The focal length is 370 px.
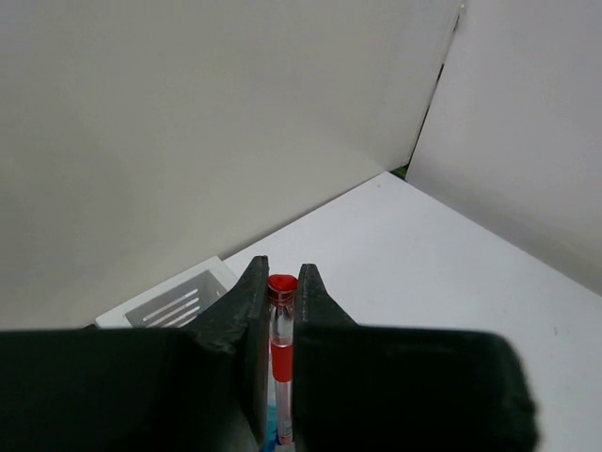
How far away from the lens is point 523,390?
0.101ft

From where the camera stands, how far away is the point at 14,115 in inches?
9.55

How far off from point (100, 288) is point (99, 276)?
18 mm

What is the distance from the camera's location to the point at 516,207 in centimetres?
62.8

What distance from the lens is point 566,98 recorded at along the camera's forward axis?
51.4 cm

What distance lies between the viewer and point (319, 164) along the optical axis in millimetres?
540

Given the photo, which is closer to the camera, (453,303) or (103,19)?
(103,19)

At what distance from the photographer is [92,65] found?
0.258 metres

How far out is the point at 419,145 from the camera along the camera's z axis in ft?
2.339

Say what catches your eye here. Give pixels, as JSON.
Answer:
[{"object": "thin red pen", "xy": [280, 361]}]

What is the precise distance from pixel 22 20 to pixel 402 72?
18.54 inches

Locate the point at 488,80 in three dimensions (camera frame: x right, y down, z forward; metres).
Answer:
(0.294, -0.233, 0.574)

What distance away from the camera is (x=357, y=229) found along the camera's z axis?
0.583 m

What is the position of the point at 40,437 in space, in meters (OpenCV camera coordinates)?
(-0.020, 0.016, 0.028)

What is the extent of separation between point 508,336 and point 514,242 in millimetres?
254

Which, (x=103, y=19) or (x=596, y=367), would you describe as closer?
(x=103, y=19)

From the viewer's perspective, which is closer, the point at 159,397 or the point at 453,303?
the point at 159,397

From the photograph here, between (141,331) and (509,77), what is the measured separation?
0.656m
